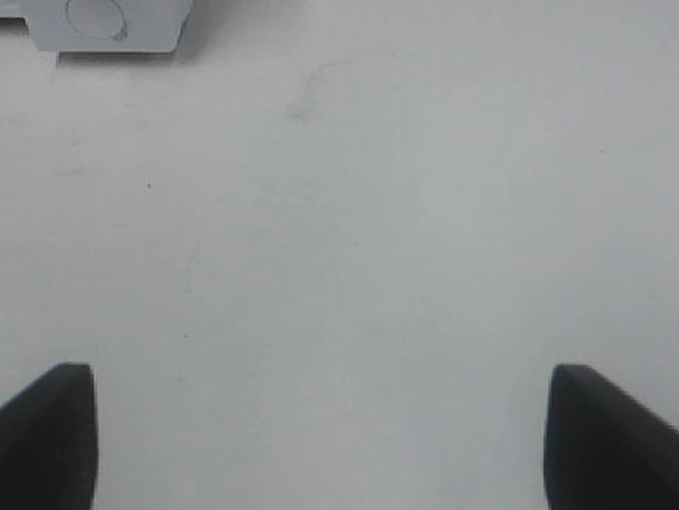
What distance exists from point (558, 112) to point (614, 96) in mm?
39

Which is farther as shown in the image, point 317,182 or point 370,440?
point 317,182

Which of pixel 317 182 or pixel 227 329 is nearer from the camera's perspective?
pixel 227 329

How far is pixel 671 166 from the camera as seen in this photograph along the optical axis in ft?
1.513

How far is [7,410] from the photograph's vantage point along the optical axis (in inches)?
3.79

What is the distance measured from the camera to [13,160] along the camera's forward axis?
0.475 meters

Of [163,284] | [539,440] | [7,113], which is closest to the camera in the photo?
[539,440]

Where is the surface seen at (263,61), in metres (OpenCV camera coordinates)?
(-0.051, -0.130, 0.525)

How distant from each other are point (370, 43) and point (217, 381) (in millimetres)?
265

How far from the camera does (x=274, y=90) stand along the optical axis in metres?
0.508

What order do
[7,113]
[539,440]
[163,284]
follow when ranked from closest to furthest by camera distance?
[539,440], [163,284], [7,113]

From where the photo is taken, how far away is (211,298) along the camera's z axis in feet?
1.355

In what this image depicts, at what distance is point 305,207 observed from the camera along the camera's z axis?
0.448m

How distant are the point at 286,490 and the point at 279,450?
0.72 inches

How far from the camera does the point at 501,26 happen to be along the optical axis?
21.32 inches

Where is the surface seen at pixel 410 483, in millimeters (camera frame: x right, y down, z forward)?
(31, 99, 353)

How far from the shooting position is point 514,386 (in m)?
0.380

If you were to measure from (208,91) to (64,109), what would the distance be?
0.091 m

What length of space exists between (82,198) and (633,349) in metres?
0.307

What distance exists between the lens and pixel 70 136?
48.6cm

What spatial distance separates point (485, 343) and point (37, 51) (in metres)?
0.361

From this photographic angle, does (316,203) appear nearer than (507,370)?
No

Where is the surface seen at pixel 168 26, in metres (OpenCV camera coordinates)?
(-0.108, -0.144, 0.492)
